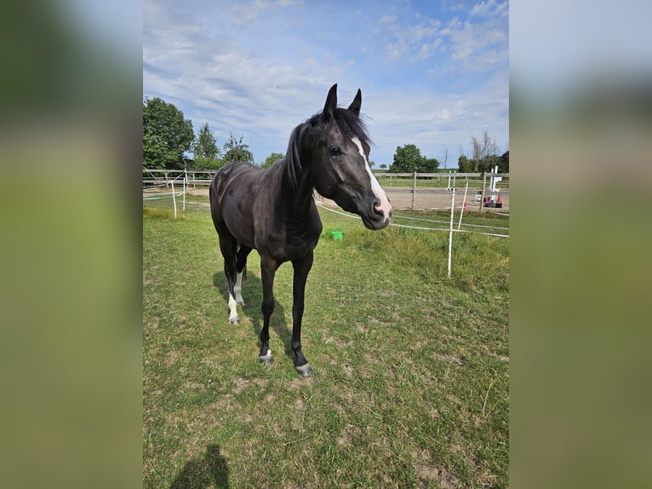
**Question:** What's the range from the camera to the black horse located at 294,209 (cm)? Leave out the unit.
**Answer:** 255.2

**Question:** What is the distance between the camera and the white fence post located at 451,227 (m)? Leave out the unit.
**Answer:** 4.543

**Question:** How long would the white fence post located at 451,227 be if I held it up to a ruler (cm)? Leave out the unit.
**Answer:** 122.7

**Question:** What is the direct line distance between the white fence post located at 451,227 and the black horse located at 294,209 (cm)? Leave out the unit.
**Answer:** 268.2

